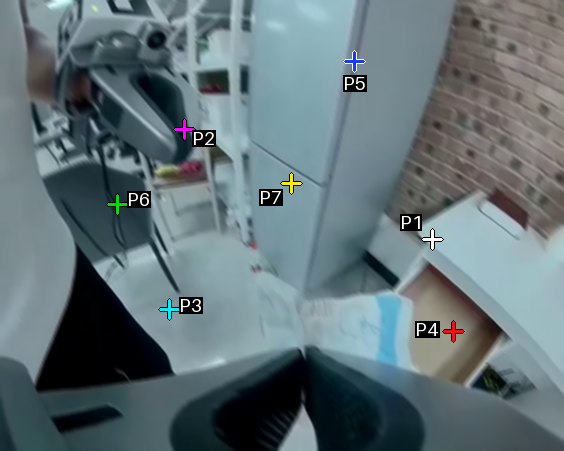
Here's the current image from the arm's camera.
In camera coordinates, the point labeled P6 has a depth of 0.636 meters.
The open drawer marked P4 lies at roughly 0.470 meters from the camera.
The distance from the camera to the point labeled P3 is 1.066 meters.
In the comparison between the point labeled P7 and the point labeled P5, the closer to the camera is the point labeled P5.
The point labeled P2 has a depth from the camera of 0.154 meters.
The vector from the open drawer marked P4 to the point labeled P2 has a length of 0.786 meters.
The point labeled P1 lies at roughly 0.422 meters from the camera.
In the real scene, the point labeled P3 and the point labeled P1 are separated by 1.272 meters, point to point.
